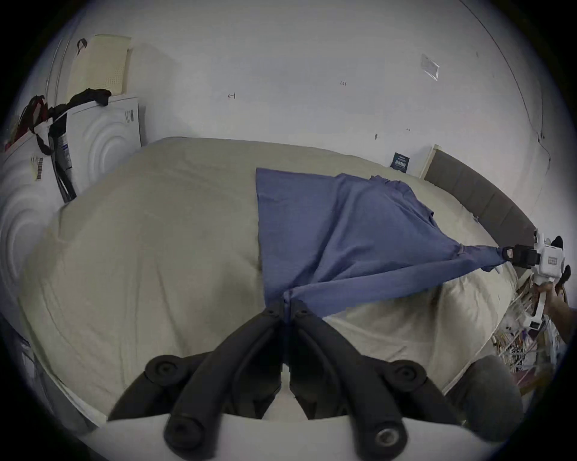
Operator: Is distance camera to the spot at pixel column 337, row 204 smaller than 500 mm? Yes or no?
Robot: yes
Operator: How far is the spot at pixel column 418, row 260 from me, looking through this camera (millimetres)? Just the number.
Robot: 290
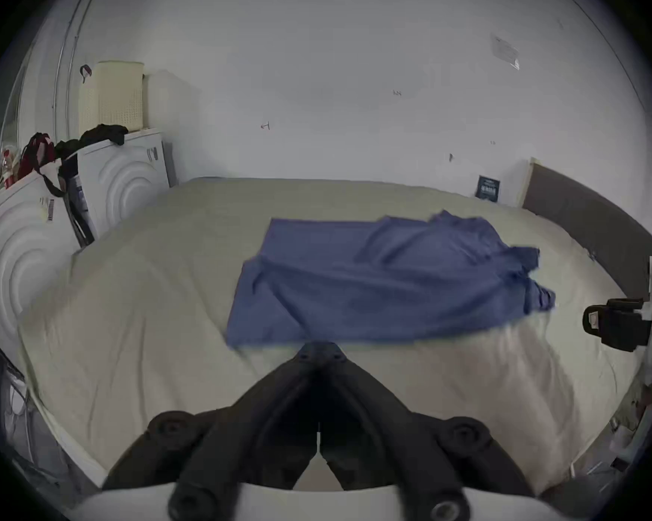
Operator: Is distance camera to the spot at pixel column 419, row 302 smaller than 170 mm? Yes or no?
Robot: no
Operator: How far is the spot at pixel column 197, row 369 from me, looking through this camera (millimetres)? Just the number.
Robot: 194
